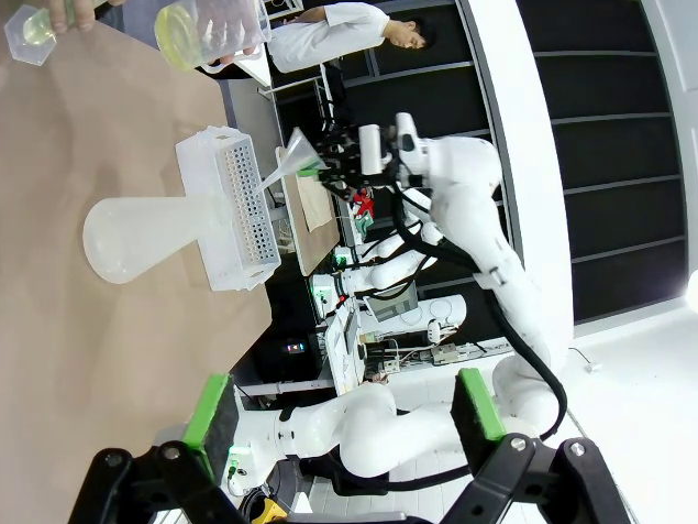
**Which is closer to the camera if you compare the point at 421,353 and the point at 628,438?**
point at 628,438

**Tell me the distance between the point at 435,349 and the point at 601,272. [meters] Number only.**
2.33

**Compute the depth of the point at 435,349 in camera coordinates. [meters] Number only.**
4.61

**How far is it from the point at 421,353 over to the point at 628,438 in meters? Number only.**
2.59

